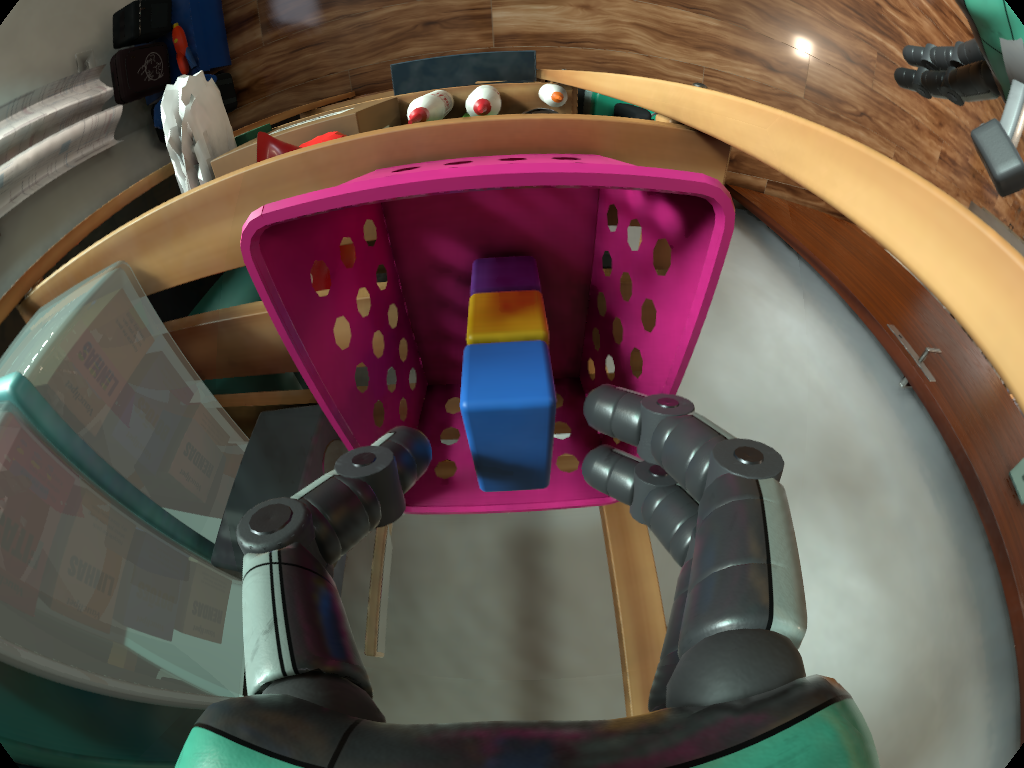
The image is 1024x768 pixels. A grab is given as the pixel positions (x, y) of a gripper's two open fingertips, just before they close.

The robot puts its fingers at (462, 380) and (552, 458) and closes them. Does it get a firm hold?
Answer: No

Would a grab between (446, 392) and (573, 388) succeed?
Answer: Yes

